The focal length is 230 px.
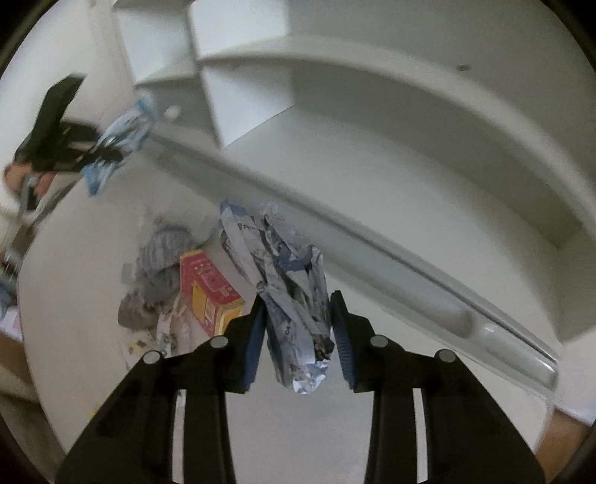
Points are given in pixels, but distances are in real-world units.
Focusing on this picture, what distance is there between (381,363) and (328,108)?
0.329m

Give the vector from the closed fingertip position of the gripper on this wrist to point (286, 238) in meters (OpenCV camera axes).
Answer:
(-0.009, -0.041, 0.009)

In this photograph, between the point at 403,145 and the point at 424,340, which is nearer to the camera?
the point at 424,340

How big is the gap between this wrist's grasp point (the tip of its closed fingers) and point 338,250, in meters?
0.062

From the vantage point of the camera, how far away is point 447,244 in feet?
0.566

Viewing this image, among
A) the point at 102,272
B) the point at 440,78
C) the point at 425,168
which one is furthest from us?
the point at 425,168

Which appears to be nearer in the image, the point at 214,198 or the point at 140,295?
the point at 140,295

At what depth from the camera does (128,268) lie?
6.55 inches

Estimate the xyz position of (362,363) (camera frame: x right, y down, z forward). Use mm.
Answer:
(22, 41, 70)

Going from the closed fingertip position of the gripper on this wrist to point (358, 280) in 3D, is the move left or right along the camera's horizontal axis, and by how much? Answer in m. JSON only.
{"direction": "right", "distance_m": 0.040}

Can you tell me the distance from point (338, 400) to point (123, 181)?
0.336 meters

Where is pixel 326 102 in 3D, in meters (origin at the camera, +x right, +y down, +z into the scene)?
(0.038, -0.206, 0.286)

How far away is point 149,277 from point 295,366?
12.4 centimetres

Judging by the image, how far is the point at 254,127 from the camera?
0.276 meters

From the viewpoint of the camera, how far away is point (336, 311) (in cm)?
10.3

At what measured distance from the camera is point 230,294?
0.114 meters

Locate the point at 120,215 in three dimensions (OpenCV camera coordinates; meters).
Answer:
(-0.202, -0.034, 0.201)

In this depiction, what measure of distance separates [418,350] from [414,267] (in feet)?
0.212

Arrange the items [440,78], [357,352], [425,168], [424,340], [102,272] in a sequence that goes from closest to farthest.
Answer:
[357,352] → [440,78] → [424,340] → [102,272] → [425,168]

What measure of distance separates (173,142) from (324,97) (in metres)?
0.224

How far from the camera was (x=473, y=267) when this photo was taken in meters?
0.159

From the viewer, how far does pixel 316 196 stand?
0.660ft

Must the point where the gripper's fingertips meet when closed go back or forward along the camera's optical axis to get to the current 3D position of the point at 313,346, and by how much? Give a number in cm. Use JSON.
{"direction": "back", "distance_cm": 3.3}

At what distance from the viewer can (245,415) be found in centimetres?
11.2

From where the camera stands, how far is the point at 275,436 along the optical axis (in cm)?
10.5

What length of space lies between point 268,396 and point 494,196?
316mm

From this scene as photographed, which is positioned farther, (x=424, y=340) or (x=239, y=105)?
(x=239, y=105)
